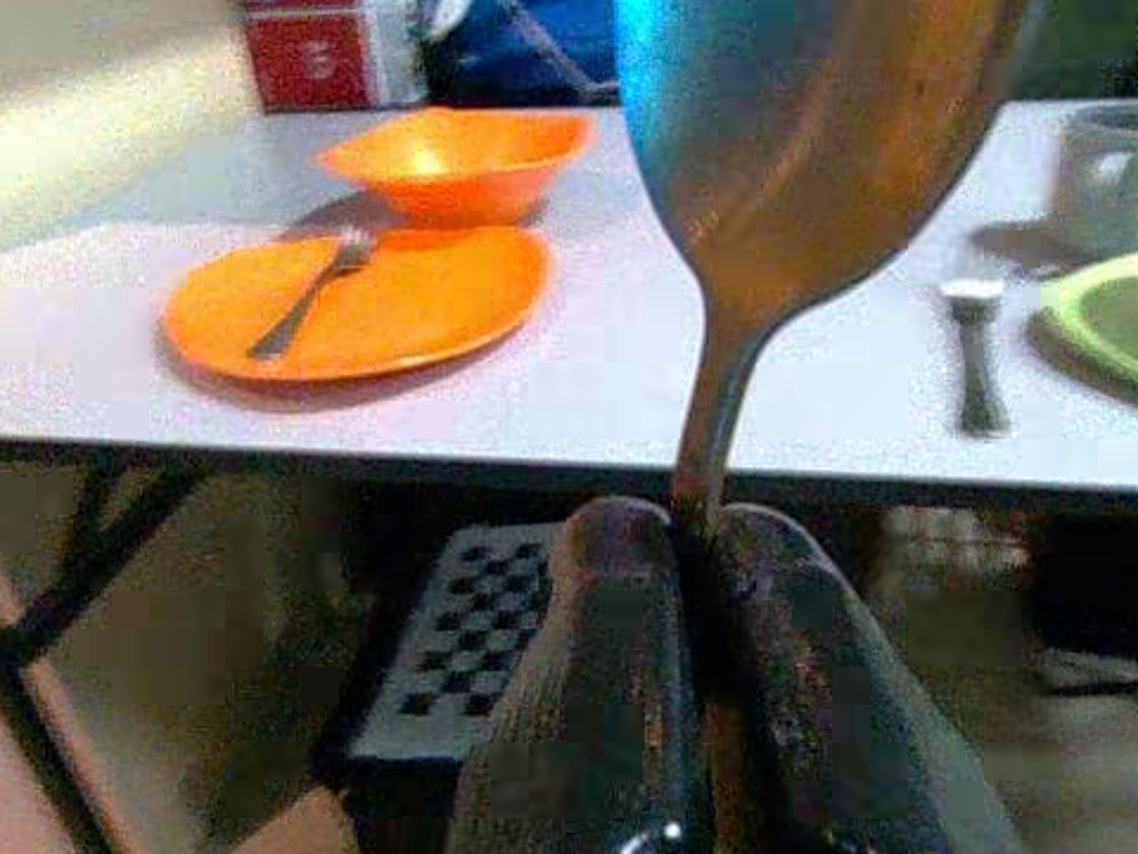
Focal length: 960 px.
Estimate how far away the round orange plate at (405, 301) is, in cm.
55.0
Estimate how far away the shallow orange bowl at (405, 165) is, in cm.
69.4
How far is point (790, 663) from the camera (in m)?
0.070
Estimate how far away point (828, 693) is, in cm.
6.6
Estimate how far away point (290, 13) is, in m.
1.061
